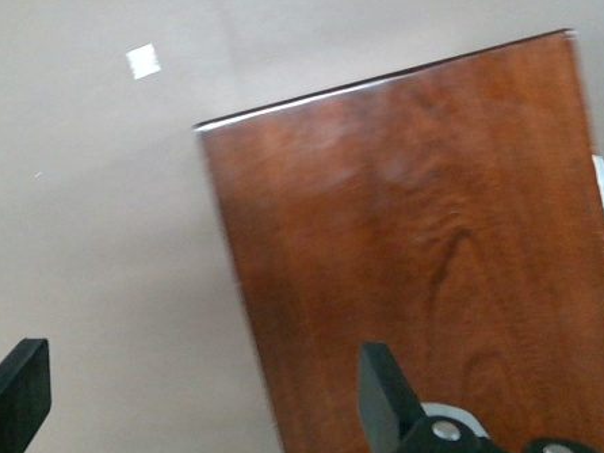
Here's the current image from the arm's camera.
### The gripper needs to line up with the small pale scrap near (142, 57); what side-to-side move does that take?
0.091 meters to the left

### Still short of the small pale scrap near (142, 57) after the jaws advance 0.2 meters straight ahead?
yes

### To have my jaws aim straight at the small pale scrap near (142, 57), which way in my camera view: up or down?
up

